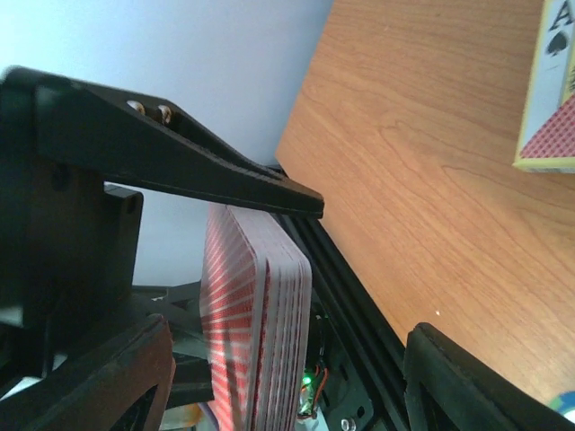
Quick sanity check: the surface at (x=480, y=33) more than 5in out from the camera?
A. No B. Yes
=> B.
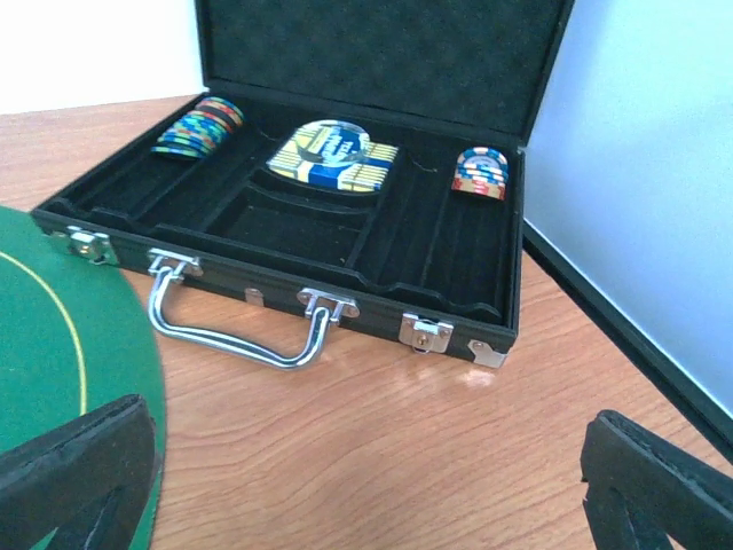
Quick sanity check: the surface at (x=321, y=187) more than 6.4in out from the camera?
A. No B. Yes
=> B.
